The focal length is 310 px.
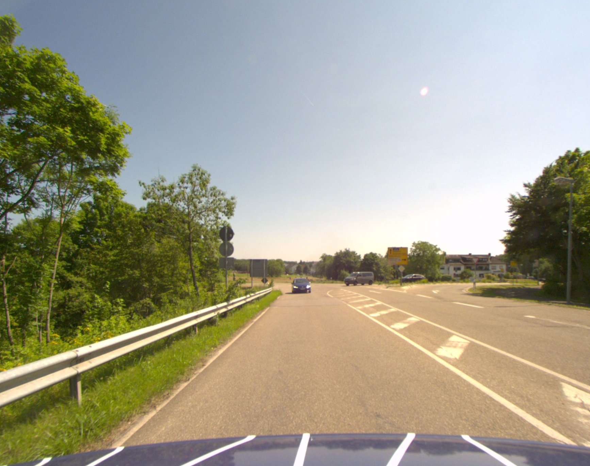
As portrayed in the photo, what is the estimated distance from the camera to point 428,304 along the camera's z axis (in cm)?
1598

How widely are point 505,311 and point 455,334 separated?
6062 millimetres

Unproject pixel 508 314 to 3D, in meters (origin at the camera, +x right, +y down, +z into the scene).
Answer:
(8.35, 3.16, 11.45)

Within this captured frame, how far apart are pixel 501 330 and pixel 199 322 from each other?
8.23m

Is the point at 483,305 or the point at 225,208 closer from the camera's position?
the point at 483,305

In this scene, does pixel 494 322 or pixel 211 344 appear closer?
pixel 211 344

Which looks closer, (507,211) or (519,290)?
(507,211)

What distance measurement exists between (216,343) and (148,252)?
14.3 meters

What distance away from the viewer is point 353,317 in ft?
38.5

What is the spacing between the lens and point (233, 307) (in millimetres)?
11410

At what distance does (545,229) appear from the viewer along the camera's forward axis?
79.1 ft

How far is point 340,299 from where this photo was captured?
68.9 feet

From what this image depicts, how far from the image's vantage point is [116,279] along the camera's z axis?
64.3 feet

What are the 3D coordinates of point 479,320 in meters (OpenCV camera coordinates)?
(6.41, 3.02, 10.19)

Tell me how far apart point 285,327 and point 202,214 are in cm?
1364

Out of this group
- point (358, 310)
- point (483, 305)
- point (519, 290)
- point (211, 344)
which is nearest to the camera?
point (211, 344)

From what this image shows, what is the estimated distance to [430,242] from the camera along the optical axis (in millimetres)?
78699

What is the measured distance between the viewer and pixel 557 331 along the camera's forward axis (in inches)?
310

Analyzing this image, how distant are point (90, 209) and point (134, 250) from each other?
2171 cm

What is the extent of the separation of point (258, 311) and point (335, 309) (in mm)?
3726

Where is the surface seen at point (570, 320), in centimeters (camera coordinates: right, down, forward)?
(912, 288, 959)

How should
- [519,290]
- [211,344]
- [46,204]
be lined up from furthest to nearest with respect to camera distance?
[519,290]
[46,204]
[211,344]

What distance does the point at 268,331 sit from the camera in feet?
30.3
